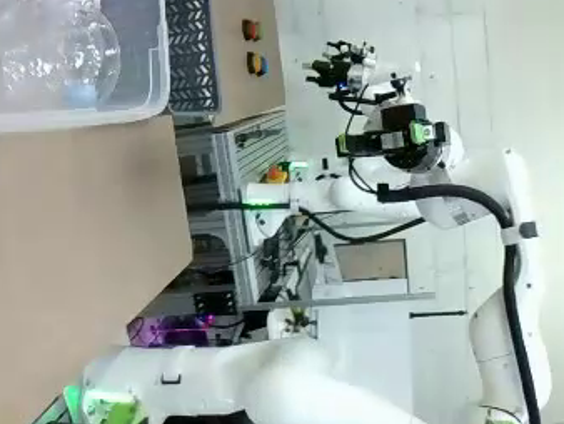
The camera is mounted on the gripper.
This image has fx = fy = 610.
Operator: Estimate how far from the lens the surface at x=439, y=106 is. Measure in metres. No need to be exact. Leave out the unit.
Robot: 3.27
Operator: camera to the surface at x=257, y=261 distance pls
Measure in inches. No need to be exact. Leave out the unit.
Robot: 96
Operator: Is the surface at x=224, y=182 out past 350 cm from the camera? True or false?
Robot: False
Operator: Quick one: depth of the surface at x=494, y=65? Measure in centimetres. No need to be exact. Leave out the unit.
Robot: 316
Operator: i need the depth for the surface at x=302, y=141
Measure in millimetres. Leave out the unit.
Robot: 3335
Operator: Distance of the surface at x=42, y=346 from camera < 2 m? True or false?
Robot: True
